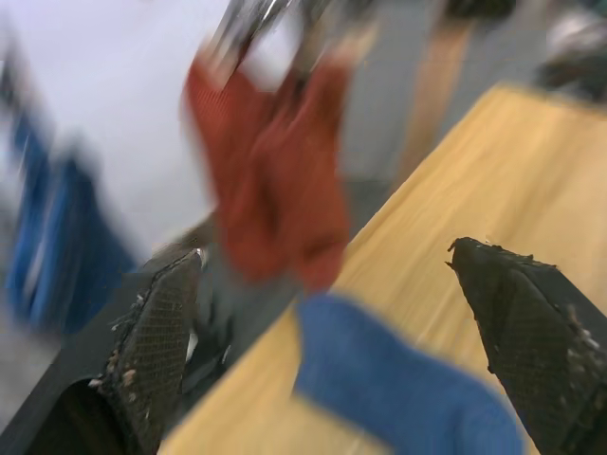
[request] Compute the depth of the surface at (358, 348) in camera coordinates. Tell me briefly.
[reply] Depth: 27.4 cm.
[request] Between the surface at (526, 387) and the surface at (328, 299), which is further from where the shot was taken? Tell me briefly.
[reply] The surface at (328, 299), by depth.
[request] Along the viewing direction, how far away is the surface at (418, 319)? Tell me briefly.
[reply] 29.0 cm.
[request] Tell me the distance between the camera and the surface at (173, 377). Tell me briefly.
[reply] Close to 7.8 cm.
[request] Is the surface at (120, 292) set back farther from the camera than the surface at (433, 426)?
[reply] No
